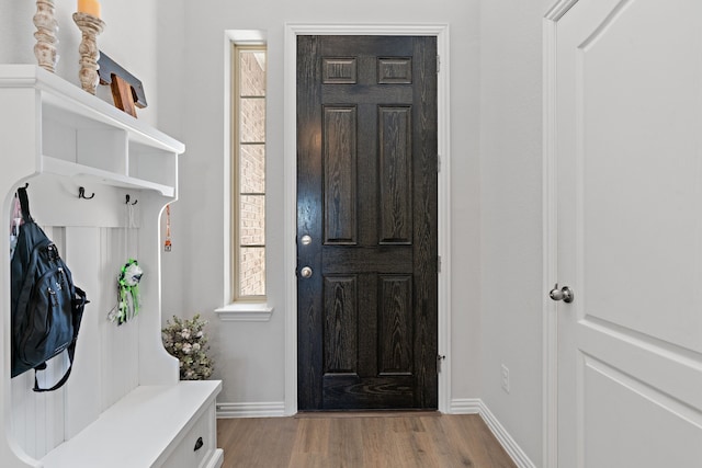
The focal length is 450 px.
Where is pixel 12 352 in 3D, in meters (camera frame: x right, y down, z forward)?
(-0.90, 0.31, 1.20)

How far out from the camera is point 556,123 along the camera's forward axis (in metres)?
1.76

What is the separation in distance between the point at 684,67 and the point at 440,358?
2026 millimetres

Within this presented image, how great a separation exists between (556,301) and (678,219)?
0.72 m

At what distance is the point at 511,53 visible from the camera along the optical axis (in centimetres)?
226

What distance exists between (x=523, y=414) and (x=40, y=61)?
2280 millimetres

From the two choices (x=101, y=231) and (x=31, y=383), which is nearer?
(x=31, y=383)

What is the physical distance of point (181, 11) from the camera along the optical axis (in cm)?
268

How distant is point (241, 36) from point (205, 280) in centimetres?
151

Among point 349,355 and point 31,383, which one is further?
point 349,355

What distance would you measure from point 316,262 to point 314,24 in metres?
1.43

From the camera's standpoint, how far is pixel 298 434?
97.3 inches

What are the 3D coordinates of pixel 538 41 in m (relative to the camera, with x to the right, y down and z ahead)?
(0.80, -0.83, 1.93)

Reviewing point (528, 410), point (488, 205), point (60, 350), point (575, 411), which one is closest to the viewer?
point (60, 350)

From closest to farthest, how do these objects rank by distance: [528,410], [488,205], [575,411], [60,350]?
[60,350] → [575,411] → [528,410] → [488,205]

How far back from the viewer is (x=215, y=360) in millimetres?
2725

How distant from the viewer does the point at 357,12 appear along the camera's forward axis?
2.72m

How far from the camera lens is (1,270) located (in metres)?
1.03

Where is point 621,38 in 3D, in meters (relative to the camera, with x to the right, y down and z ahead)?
(0.81, -0.58, 1.34)

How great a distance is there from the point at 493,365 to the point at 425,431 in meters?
0.53

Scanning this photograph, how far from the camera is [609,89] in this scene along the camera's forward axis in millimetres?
1402

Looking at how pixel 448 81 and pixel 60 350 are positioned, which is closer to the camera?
pixel 60 350

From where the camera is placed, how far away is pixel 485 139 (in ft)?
8.77
